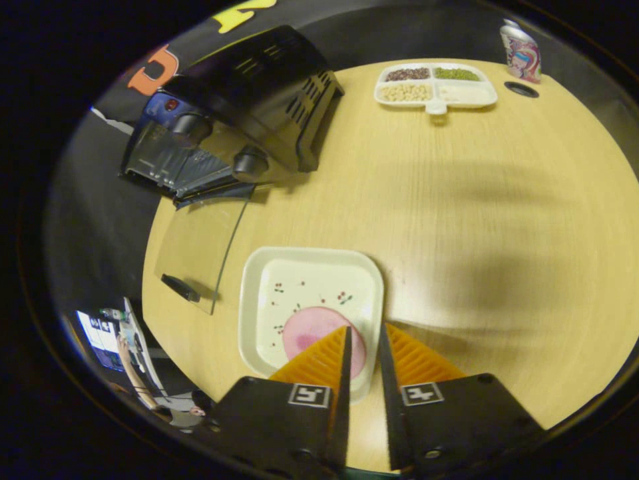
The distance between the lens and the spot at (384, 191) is 0.188 m.
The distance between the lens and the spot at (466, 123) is 0.160 m.
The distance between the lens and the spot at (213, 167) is 0.298 m.
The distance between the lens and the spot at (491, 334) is 0.107 m.
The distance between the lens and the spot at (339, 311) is 0.173 m.
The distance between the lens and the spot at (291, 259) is 0.211 m.
